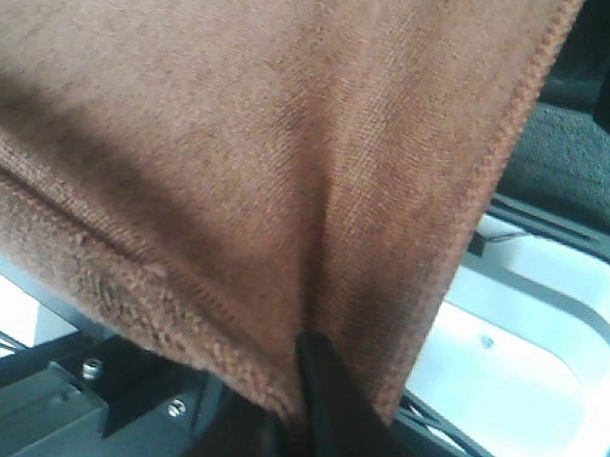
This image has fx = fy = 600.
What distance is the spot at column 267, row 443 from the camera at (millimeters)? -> Depth: 80 mm.
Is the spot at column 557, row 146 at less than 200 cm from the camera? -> yes
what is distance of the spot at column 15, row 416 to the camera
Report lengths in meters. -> Looks like 0.266 m.
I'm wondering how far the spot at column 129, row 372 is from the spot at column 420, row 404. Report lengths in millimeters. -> I get 200 mm.
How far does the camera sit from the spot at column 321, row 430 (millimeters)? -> The camera is 84 mm from the spot at column 321, row 430.
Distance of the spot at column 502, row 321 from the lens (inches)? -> I'd say 18.2 in.
